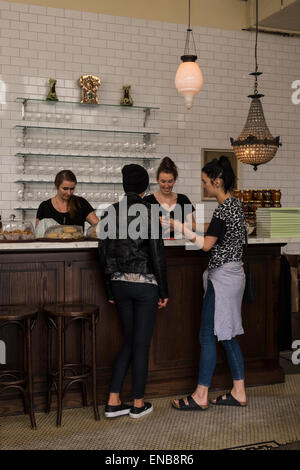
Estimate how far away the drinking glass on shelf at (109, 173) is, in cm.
617.2
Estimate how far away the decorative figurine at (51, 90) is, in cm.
604.7
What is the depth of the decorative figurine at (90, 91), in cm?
625.0
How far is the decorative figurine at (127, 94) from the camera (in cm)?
639.8
